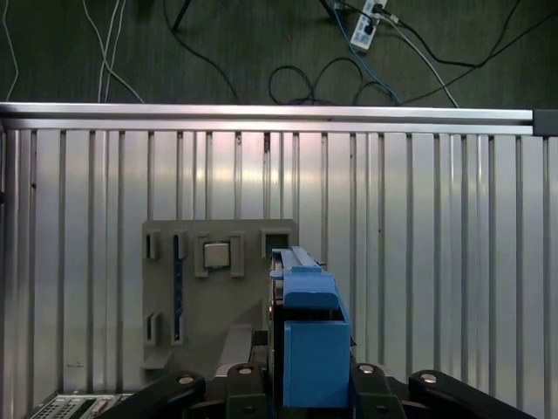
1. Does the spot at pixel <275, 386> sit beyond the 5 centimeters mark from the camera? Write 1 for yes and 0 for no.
1
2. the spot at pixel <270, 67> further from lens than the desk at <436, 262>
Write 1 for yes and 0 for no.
1
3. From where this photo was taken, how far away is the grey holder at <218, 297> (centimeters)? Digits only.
46.5
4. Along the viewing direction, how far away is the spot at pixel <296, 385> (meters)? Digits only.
0.109
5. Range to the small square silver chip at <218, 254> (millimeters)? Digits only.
455
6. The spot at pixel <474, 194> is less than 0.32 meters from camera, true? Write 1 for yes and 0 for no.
0
